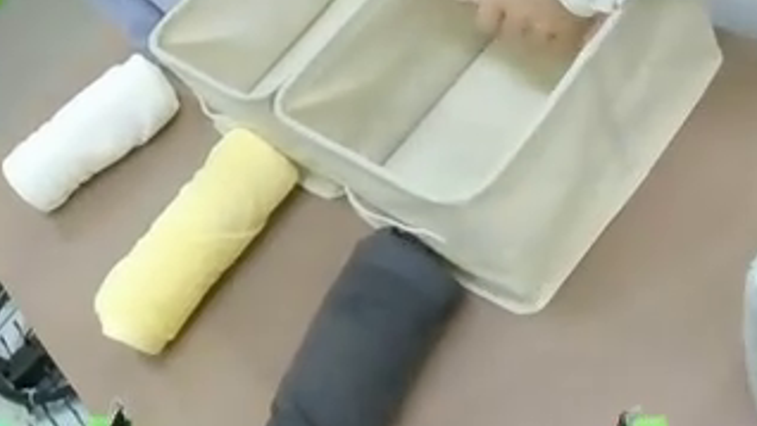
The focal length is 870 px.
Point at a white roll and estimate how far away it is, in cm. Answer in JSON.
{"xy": [127, 105], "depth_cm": 92.2}
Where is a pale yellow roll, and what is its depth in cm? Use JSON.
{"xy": [208, 227], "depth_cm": 74.0}
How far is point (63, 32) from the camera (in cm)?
316.2
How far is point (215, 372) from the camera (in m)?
0.724
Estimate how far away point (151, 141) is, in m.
0.958
